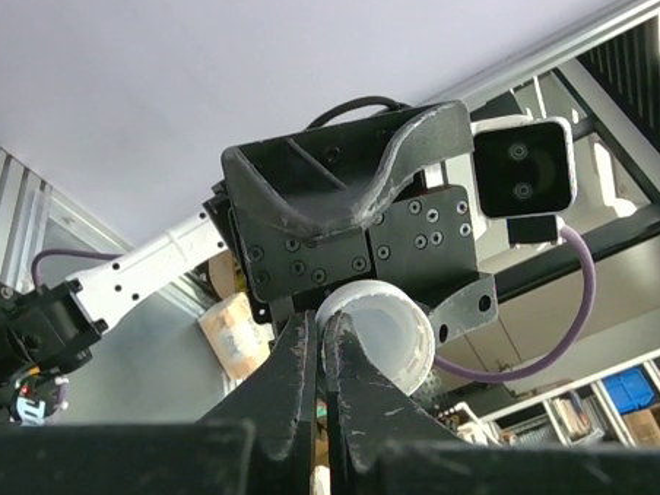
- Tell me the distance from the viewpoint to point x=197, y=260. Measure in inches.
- 23 inches
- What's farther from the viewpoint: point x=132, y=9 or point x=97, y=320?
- Point x=132, y=9
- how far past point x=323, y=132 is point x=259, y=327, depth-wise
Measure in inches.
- 33 inches
